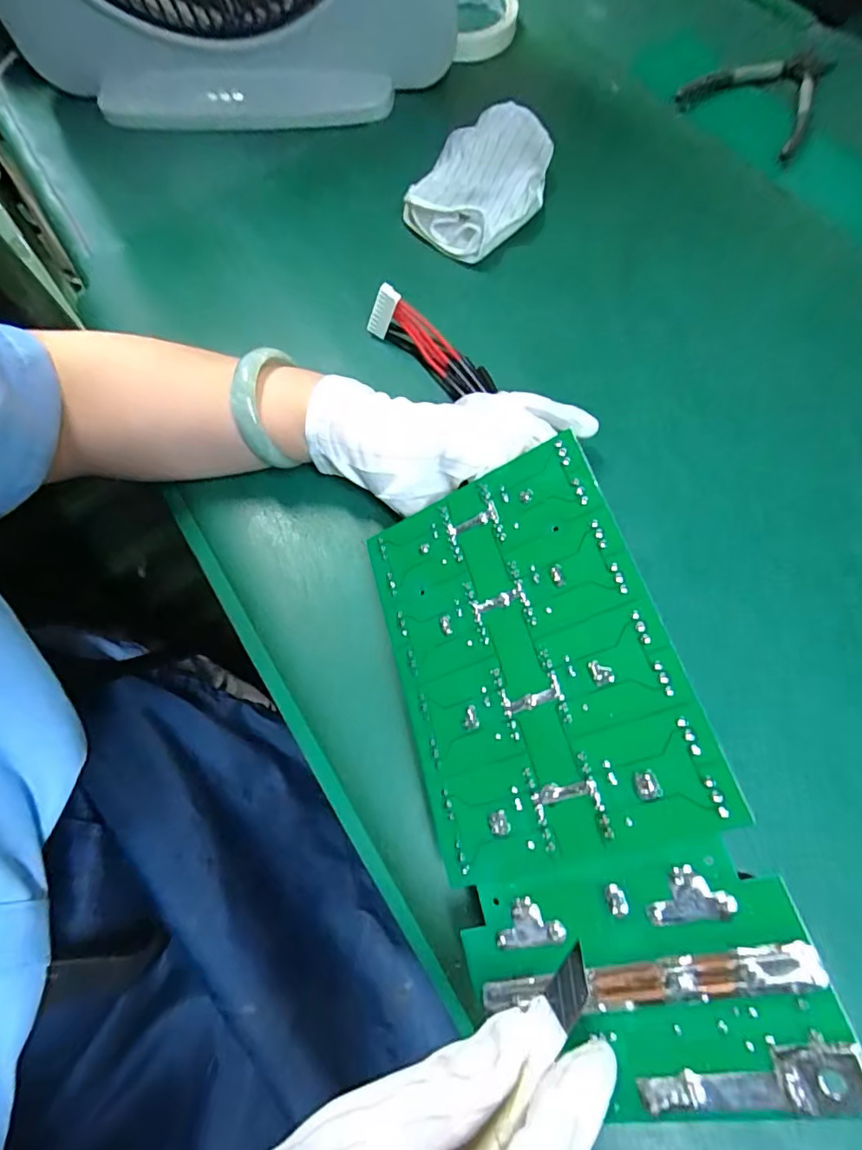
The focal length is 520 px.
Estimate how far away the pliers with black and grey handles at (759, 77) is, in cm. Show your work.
Endpoints: (677, 90), (795, 156)
True size ≈ 11.6 cm
Apparent size = √((795 - 677)² + (156 - 90)²) = 135 px
Distance from the camera = focal length · true size / apparent size = 520 · 11.6 / 135 = 44.7 cm
